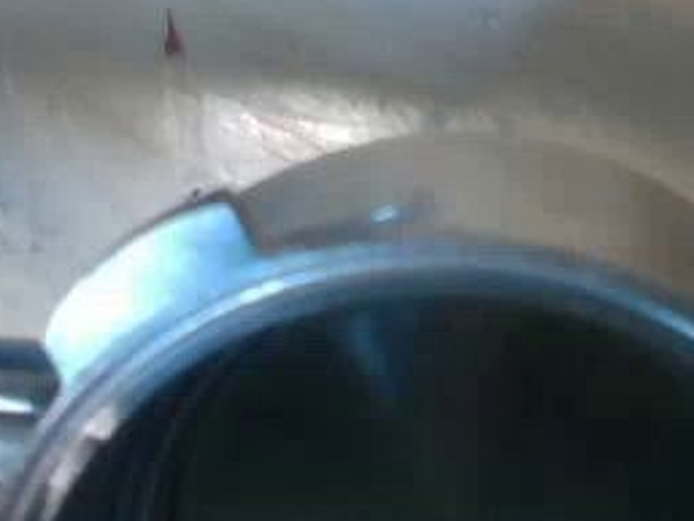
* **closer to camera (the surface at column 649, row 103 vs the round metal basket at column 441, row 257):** round metal basket at column 441, row 257
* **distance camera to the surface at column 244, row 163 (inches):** 9.0
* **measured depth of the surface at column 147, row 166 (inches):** 9.2
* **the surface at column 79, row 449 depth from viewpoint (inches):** 3.8
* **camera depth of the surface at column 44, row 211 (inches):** 9.4
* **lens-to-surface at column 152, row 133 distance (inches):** 9.1
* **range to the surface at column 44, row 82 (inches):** 9.2
